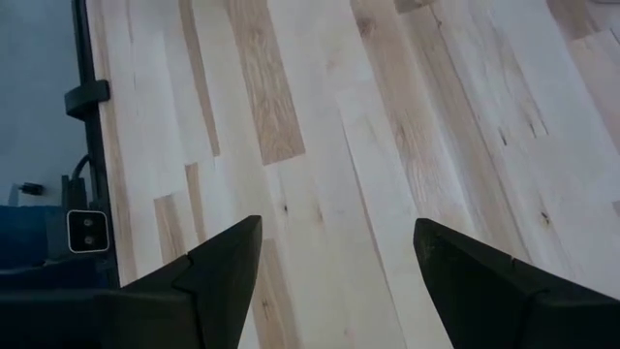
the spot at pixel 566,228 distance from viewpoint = 10.5 inches.
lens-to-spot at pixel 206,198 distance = 13.1 inches.
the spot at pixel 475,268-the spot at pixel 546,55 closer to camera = The spot at pixel 475,268.
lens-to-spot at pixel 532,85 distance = 11.4 inches.
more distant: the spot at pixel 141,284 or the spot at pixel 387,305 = The spot at pixel 387,305.
